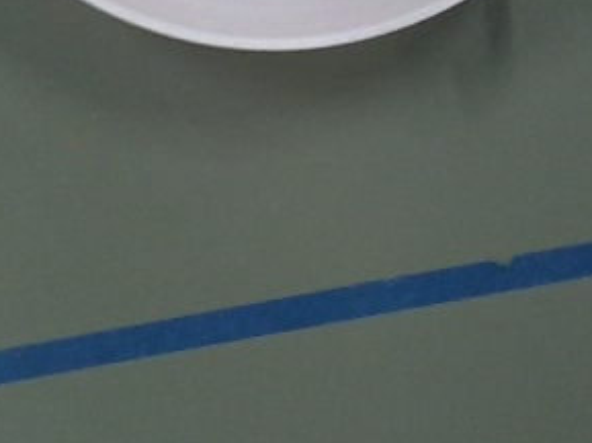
Tell me the distance from the viewpoint to the point at [261, 70].
(A) 73 mm
(B) 142 mm
(C) 275 mm
C
Tell me the distance from the viewpoint to the point at [423, 156].
(A) 184 mm
(B) 281 mm
B
Tell me the distance from the viewpoint to the point at [15, 421].
(A) 280 mm
(B) 62 mm
(C) 597 mm
(D) 131 mm
A
Tell me the distance from the viewpoint to the point at [316, 312].
(A) 584 mm
(B) 1203 mm
(C) 137 mm
(D) 283 mm
D
Tell me the distance from the viewpoint to the point at [580, 327].
(A) 84 mm
(B) 536 mm
(C) 289 mm
(D) 156 mm
C
